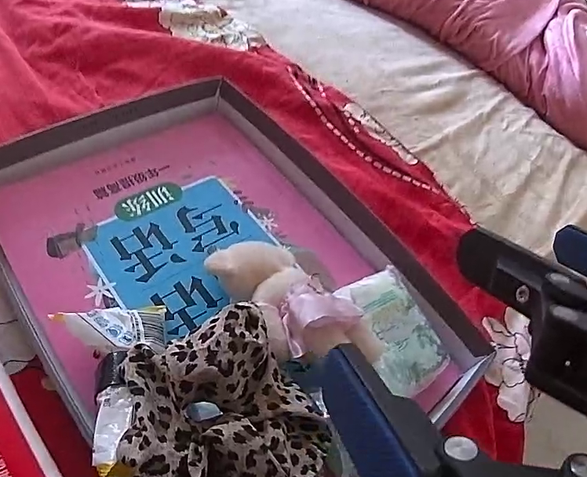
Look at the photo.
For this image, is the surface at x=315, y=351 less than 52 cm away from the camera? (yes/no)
yes
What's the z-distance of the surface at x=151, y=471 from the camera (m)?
~0.166 m
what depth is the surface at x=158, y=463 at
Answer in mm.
~168 mm
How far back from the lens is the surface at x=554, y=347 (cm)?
~10.1 cm
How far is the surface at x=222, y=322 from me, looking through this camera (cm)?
~20.4 cm
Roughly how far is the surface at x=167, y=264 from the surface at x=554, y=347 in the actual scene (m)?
~0.239 m
